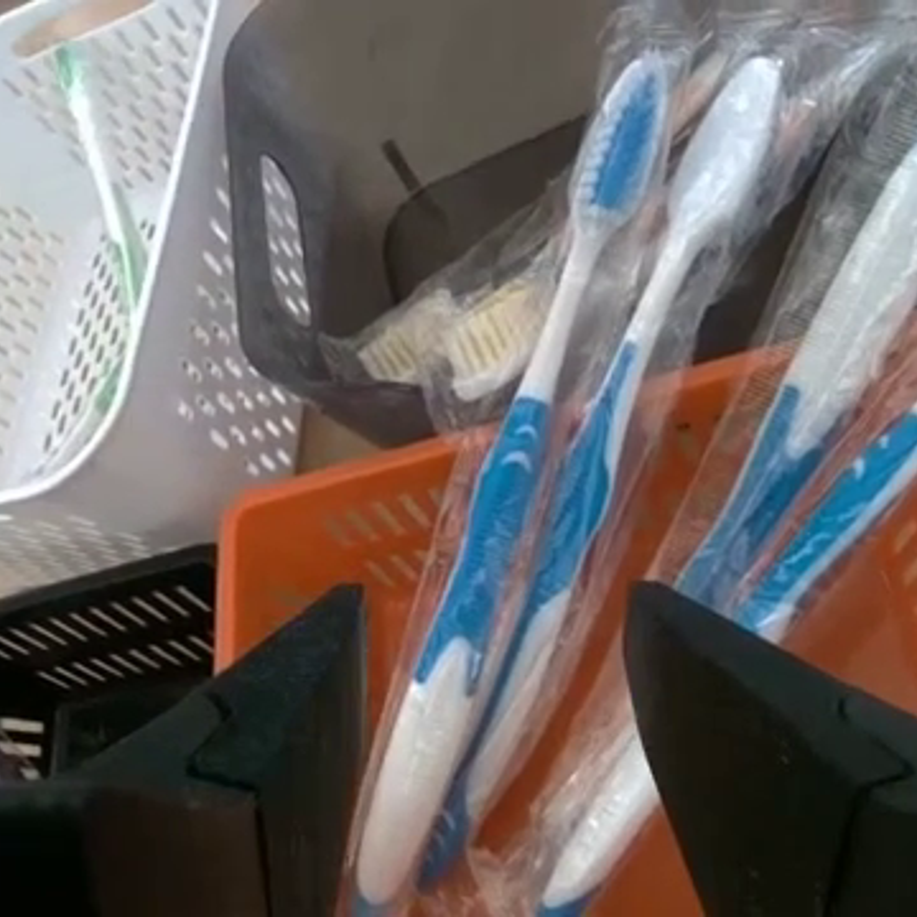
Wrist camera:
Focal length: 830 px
1. What left-right and up-down translation of the end effector aligns it with the white toothbrush at pixel 426,734, leaving depth alone?
0.8 cm left, 5.0 cm down
2. How far is the white toothbrush at pixel 426,734 in front of your fingers, counting only the gripper's forward direction?
3.9 cm
